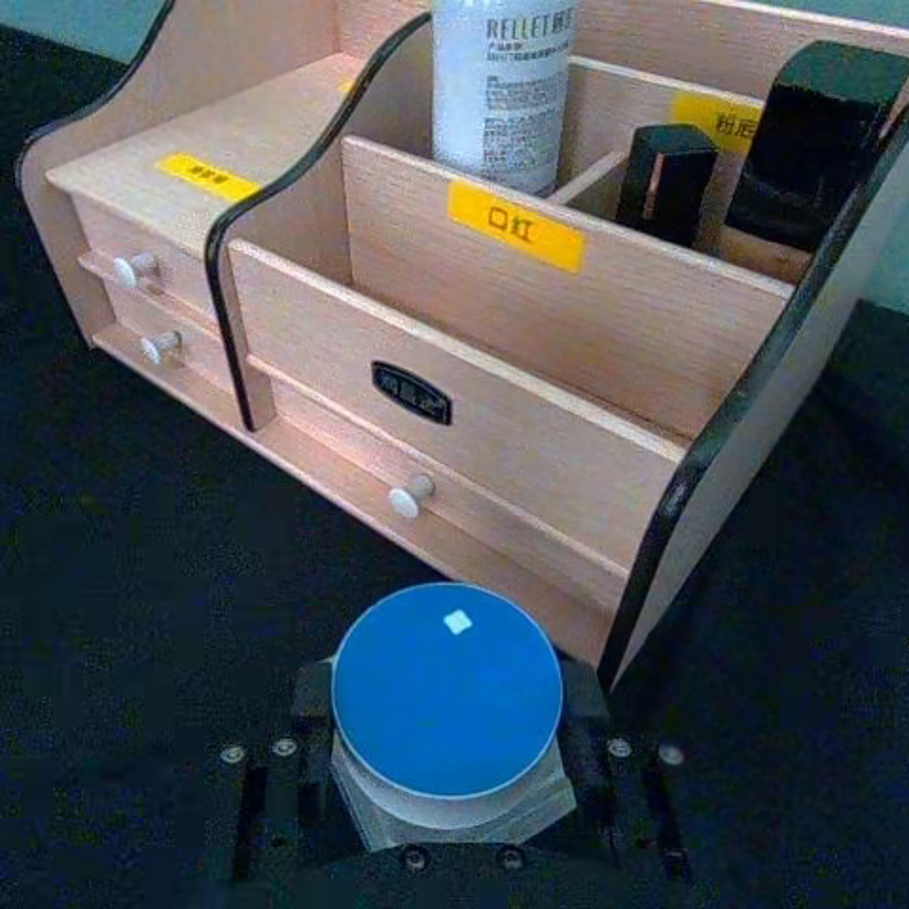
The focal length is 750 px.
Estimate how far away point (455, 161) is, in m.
0.253
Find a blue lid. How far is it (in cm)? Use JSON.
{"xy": [449, 688], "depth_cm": 14.9}
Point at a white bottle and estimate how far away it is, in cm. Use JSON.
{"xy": [506, 80], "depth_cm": 22.6}
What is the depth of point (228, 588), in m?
0.258
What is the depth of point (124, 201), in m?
0.278
